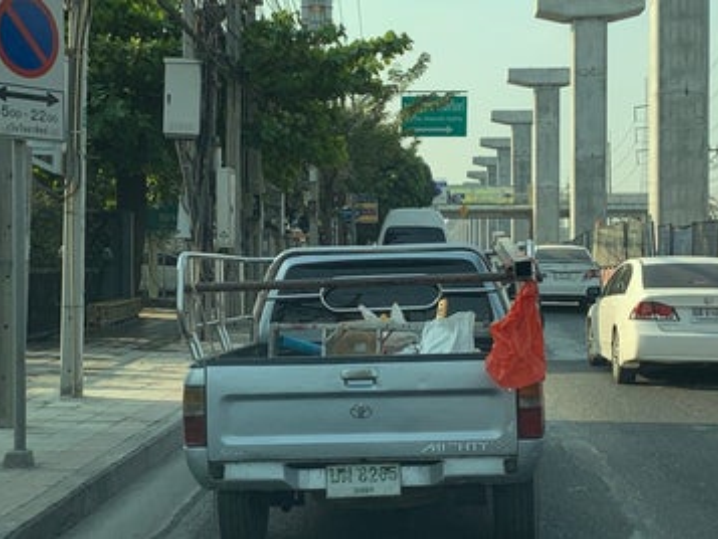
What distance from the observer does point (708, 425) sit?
11.0 m

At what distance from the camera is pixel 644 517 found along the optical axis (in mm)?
7242

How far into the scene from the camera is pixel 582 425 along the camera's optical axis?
11.1m

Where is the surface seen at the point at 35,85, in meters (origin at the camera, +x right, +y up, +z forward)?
(-2.24, 1.27, 8.51)

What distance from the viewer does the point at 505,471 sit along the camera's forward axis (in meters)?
5.93

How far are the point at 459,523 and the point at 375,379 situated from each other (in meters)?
1.78

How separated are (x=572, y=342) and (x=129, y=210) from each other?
9.67 metres

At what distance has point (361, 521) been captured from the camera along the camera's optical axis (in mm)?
7469

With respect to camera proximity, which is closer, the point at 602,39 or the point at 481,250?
the point at 481,250

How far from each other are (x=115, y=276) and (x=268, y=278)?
52.9ft

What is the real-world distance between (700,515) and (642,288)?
688 centimetres

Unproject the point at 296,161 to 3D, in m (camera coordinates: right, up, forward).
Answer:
(-1.26, 2.16, 24.86)

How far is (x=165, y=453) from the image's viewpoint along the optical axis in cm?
998

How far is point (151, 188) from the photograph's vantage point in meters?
32.1

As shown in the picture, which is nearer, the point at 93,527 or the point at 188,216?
the point at 93,527

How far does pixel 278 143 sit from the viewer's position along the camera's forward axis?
2238cm

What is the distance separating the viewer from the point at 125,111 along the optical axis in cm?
1983

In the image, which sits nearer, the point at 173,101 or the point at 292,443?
the point at 292,443

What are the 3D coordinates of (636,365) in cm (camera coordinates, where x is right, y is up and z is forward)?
(308, -106, 1375)

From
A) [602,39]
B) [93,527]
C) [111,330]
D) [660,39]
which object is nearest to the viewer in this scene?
[93,527]

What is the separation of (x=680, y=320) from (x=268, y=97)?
11.2 m

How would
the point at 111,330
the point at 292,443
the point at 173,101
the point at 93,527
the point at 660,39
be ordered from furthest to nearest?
the point at 660,39 → the point at 111,330 → the point at 173,101 → the point at 93,527 → the point at 292,443

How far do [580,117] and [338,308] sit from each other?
46989mm
